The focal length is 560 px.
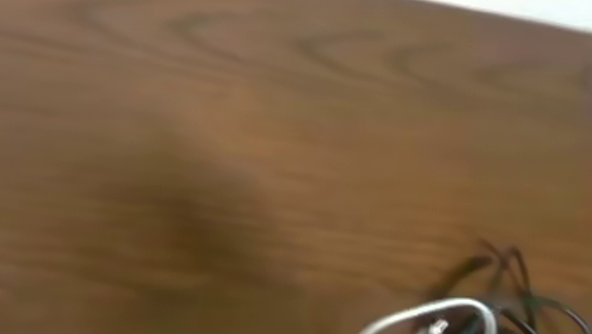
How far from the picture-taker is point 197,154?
0.448 meters

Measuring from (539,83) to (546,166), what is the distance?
12.0 cm

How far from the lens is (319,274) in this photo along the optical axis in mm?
409

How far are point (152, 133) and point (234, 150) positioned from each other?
6.3cm

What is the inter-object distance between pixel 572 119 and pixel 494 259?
225 millimetres

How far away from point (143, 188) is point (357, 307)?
0.581ft

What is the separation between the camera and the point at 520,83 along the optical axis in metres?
0.593

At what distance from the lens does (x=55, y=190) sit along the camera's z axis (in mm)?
406

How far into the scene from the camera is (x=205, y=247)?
15.92 inches

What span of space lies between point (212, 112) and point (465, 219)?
0.757 feet

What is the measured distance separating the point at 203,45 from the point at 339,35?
0.136 meters

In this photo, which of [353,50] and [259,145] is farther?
[353,50]

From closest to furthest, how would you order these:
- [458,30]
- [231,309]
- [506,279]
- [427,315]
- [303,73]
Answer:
[231,309] → [427,315] → [506,279] → [303,73] → [458,30]

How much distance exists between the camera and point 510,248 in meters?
0.460

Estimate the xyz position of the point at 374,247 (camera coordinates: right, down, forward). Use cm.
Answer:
(6.2, 6.3, 43.3)

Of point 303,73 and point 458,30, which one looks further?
point 458,30

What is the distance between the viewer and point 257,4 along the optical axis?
1.840 ft

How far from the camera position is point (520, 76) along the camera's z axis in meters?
0.599

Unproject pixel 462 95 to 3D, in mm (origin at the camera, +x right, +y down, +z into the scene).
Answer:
(168, -72, 557)

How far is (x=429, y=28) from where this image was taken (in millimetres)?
606

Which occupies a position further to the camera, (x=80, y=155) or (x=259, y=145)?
(x=259, y=145)

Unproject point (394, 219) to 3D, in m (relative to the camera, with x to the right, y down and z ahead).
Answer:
(0.082, 0.043, 0.451)

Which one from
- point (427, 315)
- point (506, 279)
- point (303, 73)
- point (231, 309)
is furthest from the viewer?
point (303, 73)
